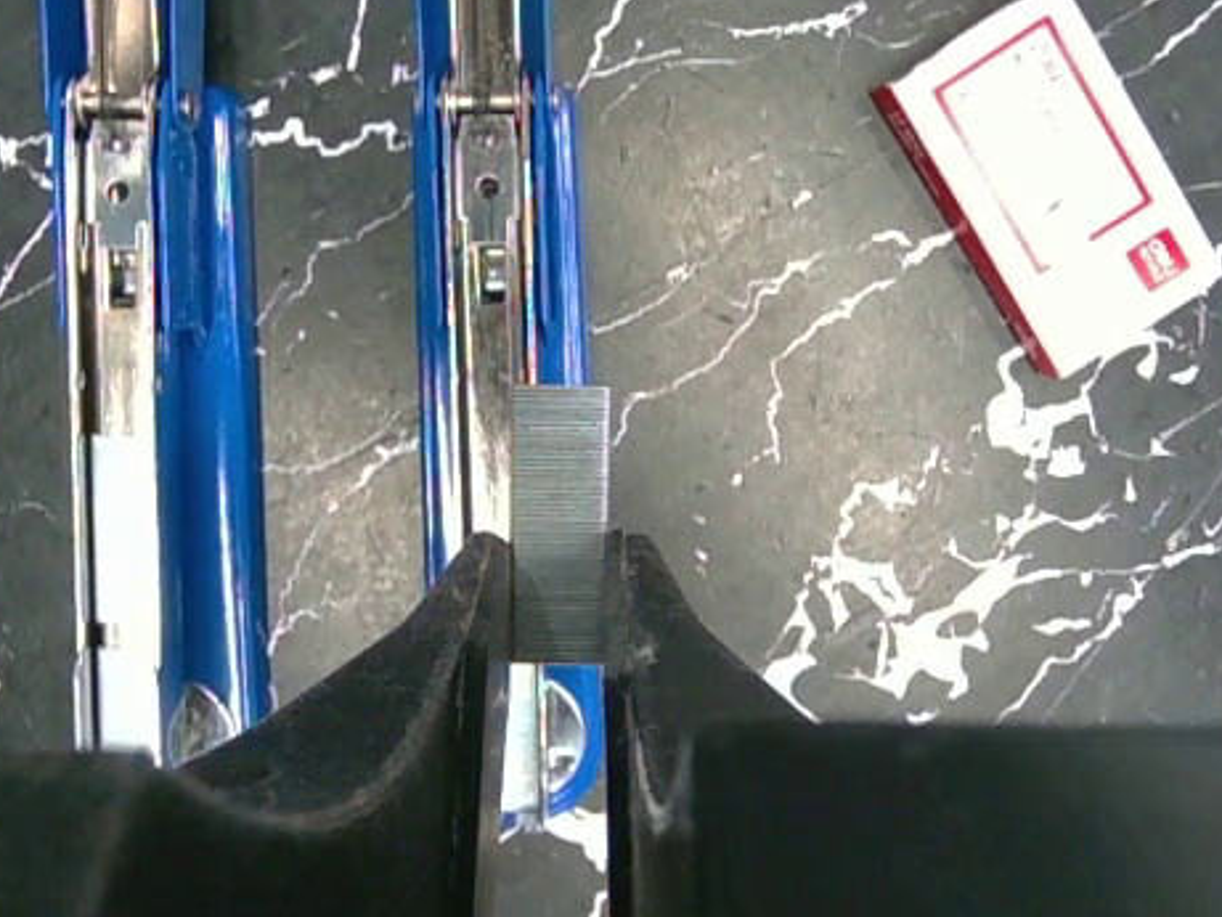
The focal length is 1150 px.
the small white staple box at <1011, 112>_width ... 4.1 cm
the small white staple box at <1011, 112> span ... 6.8 cm
